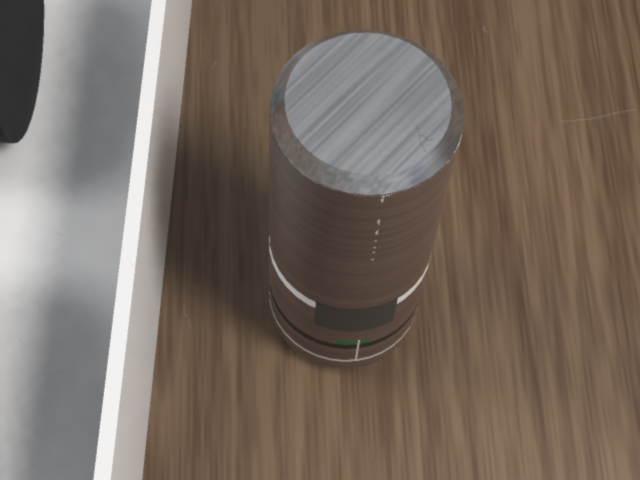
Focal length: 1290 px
- Let me know whether the can @ (356, 191) is farther from the camera than 200 millimeters.
= yes
- Say the depth of the point at (62, 165). Give it in millimetres.
= 484
- Going by depth from the camera, is the point at (17, 392) the nearer one relative to the point at (355, 228)?
= no
